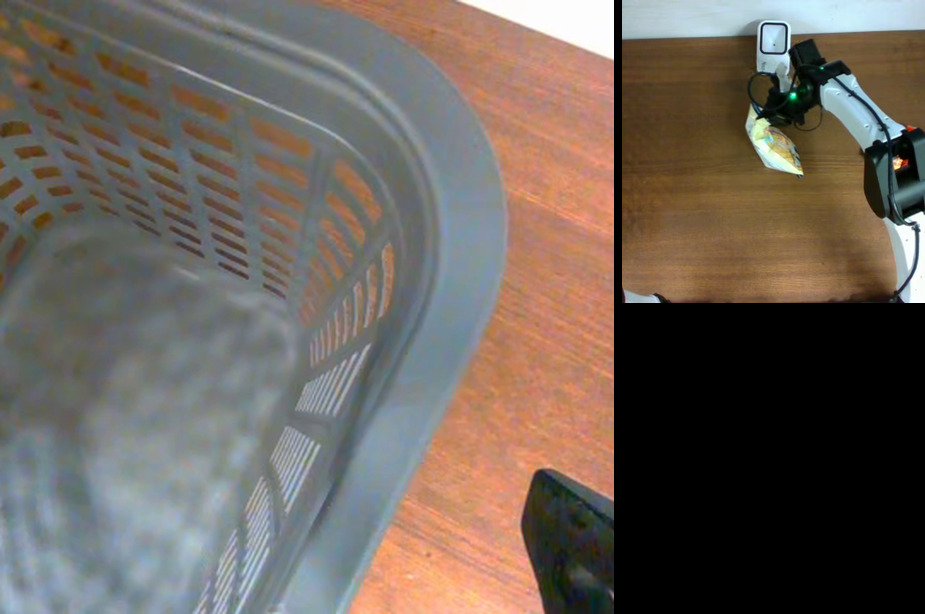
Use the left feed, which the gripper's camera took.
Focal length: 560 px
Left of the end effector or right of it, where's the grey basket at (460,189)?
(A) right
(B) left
(A)
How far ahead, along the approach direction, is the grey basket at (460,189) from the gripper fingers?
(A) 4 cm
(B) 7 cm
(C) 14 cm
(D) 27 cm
(B)
